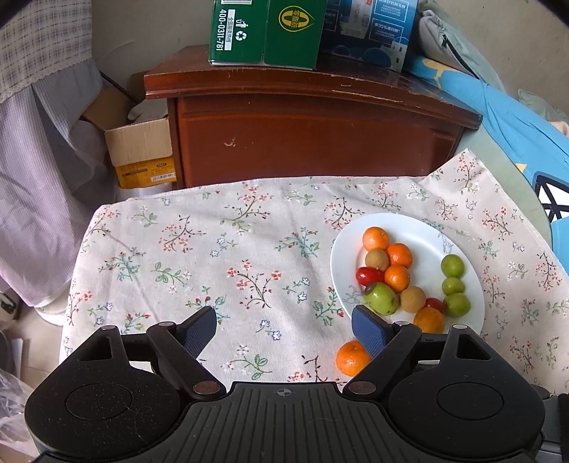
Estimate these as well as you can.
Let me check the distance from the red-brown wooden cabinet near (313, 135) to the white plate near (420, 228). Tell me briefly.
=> I get 191 mm.
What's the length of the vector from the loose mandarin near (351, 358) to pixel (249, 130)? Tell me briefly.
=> Best guess: 271 mm.
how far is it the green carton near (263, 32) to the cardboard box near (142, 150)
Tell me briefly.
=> Estimated: 298 mm.
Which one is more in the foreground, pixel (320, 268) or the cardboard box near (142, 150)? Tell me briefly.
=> Pixel (320, 268), it seems.
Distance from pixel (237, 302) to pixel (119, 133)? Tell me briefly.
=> Straight line: 359 mm.
